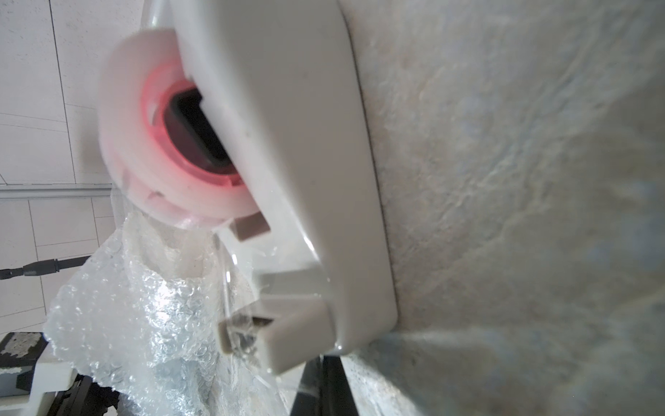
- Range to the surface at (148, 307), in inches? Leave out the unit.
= 5.9
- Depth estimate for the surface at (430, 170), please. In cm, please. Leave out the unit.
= 7.2
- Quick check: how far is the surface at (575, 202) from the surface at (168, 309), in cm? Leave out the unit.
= 19.6
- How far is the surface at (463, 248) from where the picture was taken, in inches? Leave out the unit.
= 2.7
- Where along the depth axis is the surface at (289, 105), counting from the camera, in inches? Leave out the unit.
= 2.6
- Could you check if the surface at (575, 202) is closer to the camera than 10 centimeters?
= Yes
